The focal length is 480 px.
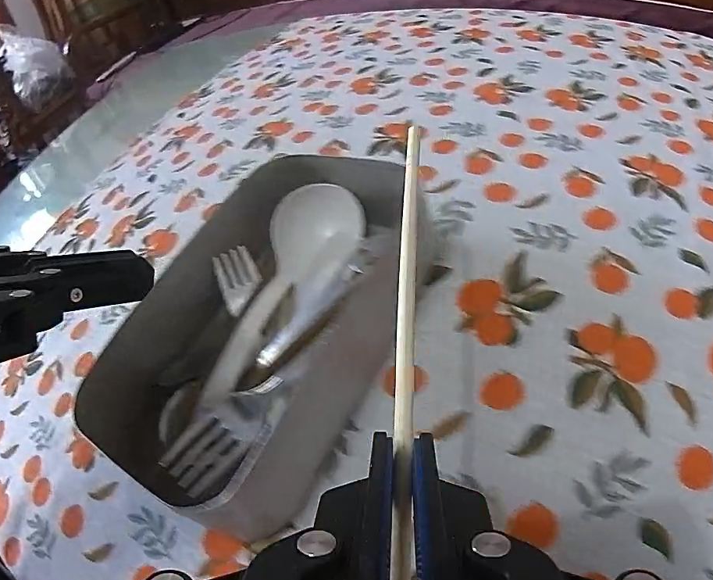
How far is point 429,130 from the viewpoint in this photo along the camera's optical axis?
1.261 feet

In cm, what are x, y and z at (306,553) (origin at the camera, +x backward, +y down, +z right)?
(-7.4, 4.5, -1.0)

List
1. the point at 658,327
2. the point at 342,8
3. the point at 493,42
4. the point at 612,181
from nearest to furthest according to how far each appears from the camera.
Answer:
the point at 658,327, the point at 612,181, the point at 493,42, the point at 342,8

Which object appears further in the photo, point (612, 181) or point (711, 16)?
point (711, 16)

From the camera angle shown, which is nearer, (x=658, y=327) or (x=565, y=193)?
(x=658, y=327)

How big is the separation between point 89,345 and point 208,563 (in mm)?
204

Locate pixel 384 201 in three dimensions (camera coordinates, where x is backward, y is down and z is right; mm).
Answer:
(-290, -54, 17)

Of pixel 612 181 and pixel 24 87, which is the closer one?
pixel 612 181

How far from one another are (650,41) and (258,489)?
60.3 centimetres

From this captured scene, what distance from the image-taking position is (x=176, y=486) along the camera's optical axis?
0.745 ft

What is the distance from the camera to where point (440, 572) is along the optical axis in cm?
7.1

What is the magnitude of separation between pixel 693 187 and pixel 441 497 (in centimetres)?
30.5

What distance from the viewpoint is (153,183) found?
1.527 ft

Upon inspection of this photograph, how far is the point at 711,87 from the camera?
13.95 inches

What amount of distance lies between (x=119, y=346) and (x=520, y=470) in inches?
8.41

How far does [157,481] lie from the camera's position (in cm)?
23.2

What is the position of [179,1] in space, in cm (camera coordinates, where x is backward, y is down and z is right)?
(-167.9, -122.5, -77.2)

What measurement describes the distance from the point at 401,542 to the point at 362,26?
0.70 metres

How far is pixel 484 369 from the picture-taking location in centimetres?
22.8

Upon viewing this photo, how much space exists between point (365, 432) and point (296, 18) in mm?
1280

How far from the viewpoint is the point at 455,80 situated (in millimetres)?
442

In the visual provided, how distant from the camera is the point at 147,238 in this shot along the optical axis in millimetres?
397

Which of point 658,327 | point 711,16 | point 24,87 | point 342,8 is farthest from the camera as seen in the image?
point 24,87
